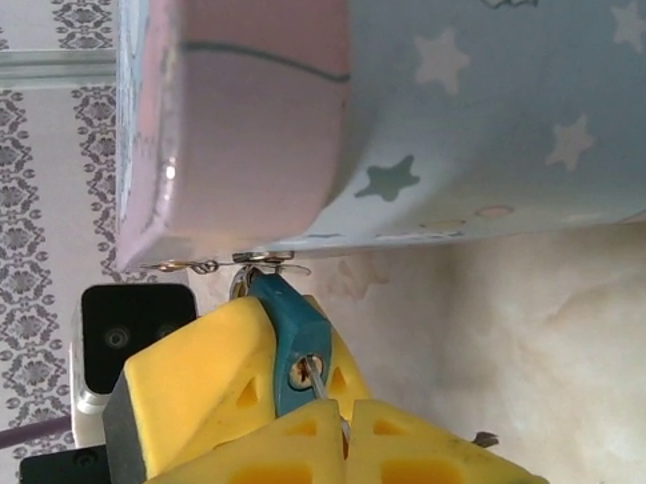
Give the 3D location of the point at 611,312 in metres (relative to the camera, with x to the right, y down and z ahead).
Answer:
(0.064, 0.016, 0.113)

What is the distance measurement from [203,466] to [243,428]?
3.7 centimetres

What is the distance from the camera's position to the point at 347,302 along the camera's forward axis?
0.245m

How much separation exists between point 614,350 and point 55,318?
72.2 centimetres

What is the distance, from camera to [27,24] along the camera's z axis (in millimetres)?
694

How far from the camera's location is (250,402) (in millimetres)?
107

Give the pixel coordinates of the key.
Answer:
[318,386]

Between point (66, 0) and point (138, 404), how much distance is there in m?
0.713

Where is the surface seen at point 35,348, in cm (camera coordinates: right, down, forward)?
(-36.7, 13.6, 68.3)

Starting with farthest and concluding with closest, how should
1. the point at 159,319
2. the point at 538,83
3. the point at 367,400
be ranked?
the point at 159,319, the point at 367,400, the point at 538,83

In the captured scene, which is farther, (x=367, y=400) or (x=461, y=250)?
(x=461, y=250)

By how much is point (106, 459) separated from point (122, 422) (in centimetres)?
4.1

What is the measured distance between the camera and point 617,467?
0.119 metres

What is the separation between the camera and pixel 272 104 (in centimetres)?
5.5

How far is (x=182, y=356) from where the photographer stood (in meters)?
0.115

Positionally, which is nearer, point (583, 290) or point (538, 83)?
point (538, 83)

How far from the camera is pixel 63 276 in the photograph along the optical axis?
717 mm

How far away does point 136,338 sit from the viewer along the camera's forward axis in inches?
7.48
